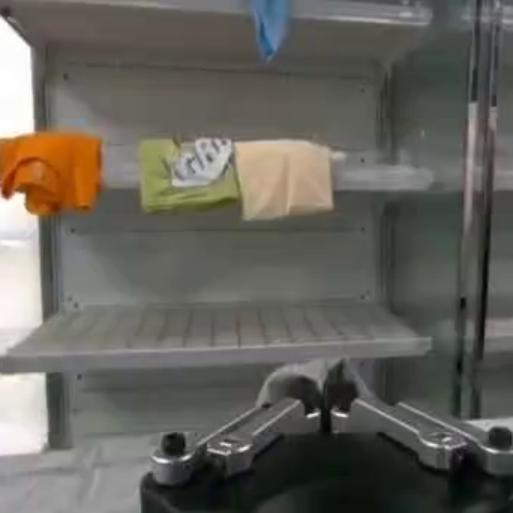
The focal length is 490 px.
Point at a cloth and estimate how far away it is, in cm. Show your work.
Pixel: (48, 161)
Opposite edges: (49, 132), (49, 213)
Size in pixels = 213 - 132 = 81 px
True size: about 15.0 cm
Distance = focal length * true size / size in pixels = 490 * 15.0 / 81 = 90.7 cm
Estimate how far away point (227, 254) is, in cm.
134.9
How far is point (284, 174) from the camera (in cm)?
98.4
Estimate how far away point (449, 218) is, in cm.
102.6
